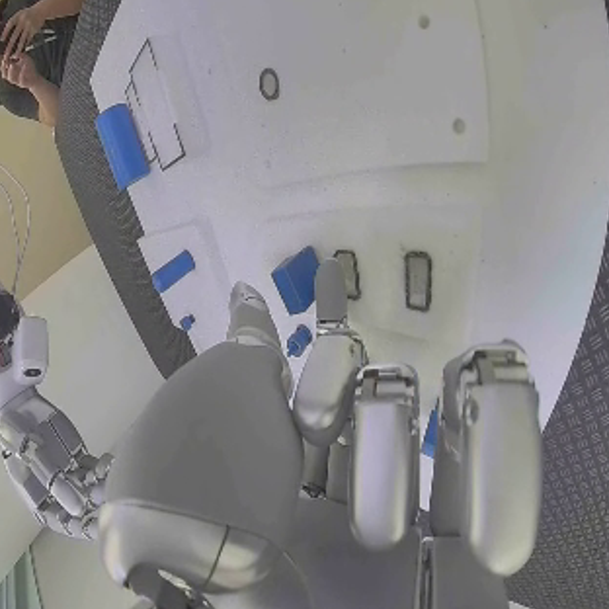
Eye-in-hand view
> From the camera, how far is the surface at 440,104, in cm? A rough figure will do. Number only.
8
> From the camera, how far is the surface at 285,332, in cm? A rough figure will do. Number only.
19
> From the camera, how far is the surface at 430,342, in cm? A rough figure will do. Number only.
12
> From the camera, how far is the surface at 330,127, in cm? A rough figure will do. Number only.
10
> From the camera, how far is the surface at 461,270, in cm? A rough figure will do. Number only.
10
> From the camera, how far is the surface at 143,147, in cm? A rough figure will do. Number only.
18
